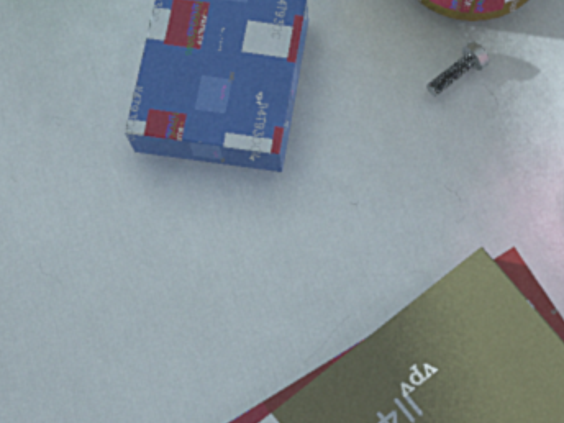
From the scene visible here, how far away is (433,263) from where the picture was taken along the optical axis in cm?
53.3

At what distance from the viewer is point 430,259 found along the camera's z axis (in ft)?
1.752

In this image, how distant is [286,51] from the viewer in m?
0.542

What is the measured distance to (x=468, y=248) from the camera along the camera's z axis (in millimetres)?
535

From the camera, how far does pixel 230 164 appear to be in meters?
0.553

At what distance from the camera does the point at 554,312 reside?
1.610 feet

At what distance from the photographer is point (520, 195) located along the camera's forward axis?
1.776 feet

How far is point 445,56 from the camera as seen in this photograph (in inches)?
22.29

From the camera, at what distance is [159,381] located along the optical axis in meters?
0.524
